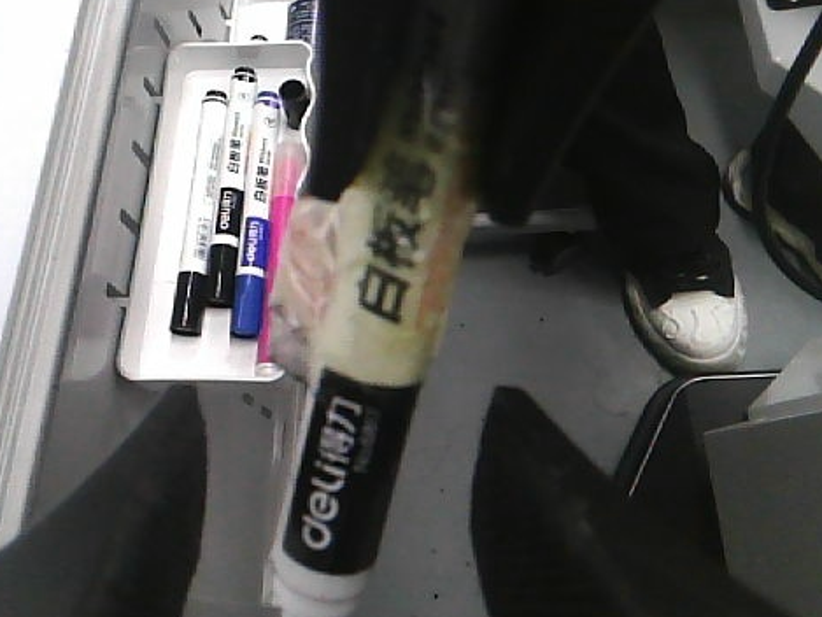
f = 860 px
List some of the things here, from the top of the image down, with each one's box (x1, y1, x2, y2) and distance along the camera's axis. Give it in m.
- white plastic tray: [117, 42, 310, 380], 0.426 m
- pink marker: [256, 79, 310, 365], 0.470 m
- black and white shoe: [624, 238, 747, 373], 1.004 m

